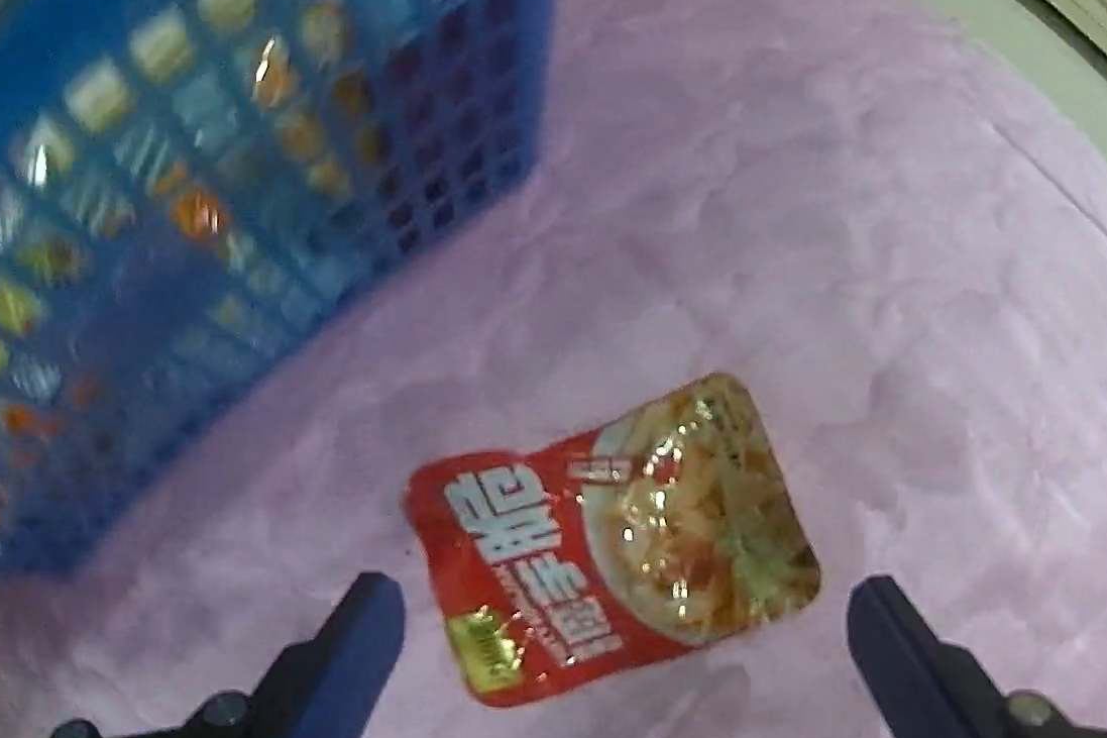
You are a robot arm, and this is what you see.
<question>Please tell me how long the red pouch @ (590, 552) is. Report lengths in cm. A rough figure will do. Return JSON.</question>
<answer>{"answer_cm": 9}</answer>
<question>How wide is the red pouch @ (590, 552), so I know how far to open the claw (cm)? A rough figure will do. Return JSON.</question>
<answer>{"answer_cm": 6}</answer>
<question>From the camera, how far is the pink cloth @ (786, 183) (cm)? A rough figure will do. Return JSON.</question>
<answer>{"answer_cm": 18}</answer>
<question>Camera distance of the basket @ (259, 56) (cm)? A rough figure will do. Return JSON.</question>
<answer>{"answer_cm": 8}</answer>
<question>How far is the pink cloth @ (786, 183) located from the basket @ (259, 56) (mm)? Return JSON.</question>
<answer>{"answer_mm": 150}</answer>
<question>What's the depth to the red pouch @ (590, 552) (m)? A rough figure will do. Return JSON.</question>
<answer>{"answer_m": 0.15}</answer>
